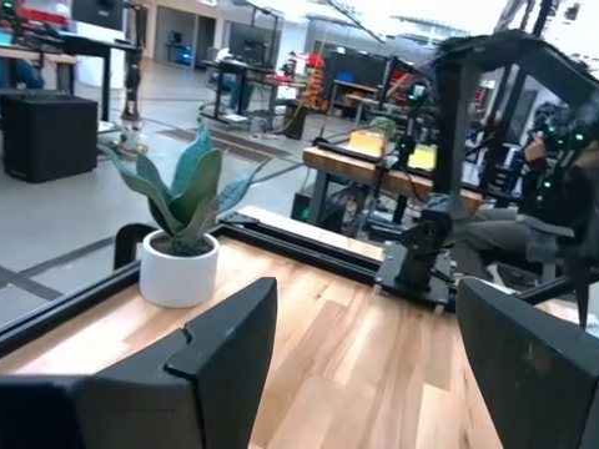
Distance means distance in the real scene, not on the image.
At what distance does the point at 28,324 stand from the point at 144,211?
8.675ft

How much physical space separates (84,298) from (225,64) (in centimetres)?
530.3

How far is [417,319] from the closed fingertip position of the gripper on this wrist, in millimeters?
568

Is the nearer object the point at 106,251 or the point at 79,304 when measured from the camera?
the point at 79,304

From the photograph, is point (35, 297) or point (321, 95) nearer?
point (35, 297)

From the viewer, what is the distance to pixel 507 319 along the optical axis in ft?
0.25

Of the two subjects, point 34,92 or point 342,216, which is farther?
point 34,92

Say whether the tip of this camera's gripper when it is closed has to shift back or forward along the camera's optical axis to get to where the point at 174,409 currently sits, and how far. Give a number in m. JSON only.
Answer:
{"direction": "back", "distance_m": 0.054}

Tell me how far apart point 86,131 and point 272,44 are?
104.80 inches

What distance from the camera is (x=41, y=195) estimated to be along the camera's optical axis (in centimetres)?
291.9

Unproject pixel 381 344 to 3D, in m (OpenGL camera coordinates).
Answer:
(0.116, -0.169, -0.558)

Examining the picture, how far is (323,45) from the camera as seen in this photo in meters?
4.90

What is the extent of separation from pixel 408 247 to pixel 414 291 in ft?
0.25

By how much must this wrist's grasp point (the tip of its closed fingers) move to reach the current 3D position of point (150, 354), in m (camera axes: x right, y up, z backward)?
(-0.044, -0.001, 0.041)

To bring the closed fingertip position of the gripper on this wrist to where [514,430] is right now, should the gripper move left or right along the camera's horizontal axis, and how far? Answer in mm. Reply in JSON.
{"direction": "right", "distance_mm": 22}

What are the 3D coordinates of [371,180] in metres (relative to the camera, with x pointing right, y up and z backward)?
(0.315, 0.192, -1.736)

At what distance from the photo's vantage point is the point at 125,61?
4.14 metres

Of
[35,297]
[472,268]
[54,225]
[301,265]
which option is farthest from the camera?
[54,225]

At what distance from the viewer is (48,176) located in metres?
3.14

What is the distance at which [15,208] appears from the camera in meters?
2.67

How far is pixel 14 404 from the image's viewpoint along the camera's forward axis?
3.6 cm

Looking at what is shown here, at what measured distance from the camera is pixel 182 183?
0.53 m

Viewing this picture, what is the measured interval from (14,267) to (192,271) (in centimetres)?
197.3

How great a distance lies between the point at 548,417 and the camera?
0.06 metres

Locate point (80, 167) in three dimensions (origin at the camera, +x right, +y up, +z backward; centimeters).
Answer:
(-173.2, 45.2, -338.7)

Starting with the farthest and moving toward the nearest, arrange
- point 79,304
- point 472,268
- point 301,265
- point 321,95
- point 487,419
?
point 321,95, point 301,265, point 472,268, point 79,304, point 487,419

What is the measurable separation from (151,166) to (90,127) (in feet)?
10.79
